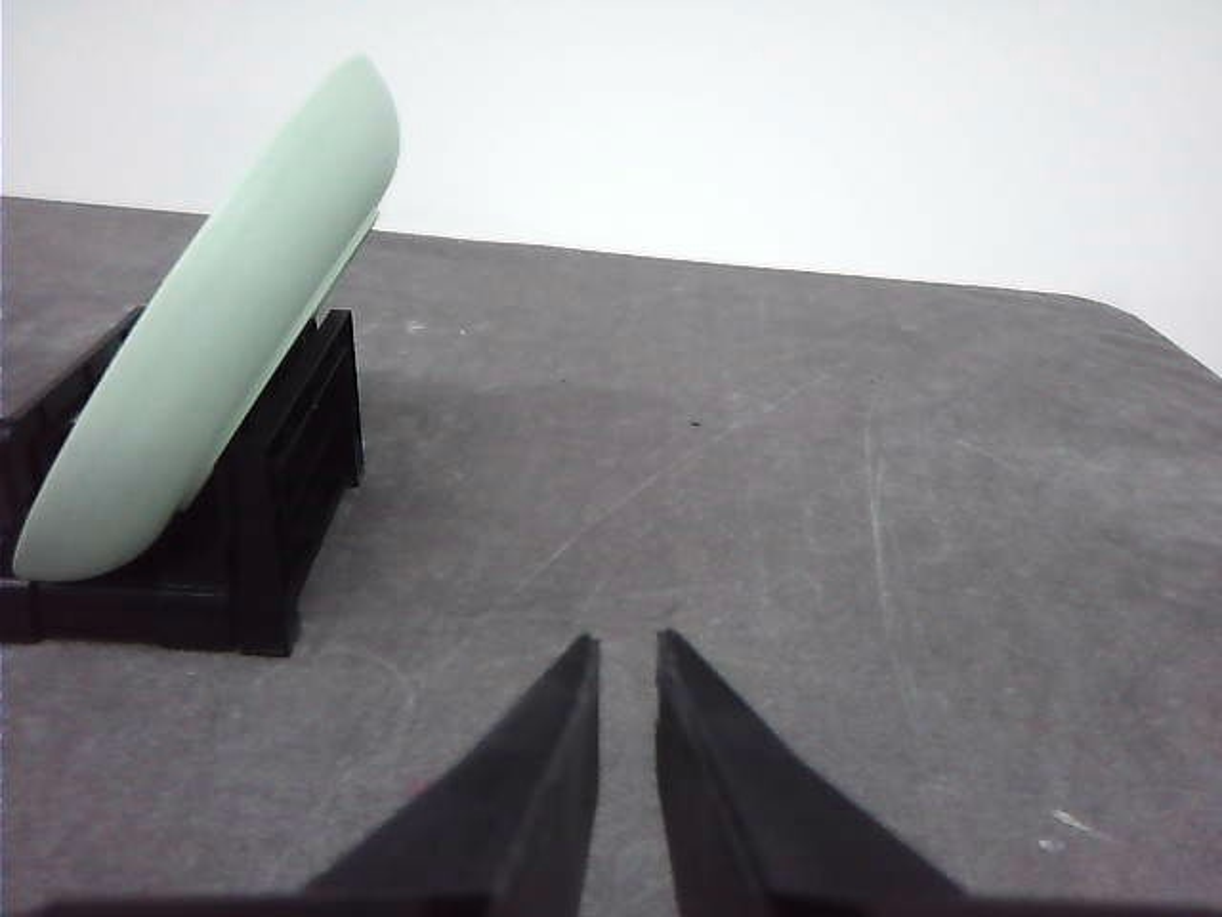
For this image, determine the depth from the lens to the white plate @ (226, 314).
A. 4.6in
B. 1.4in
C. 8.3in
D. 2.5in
C. 8.3in

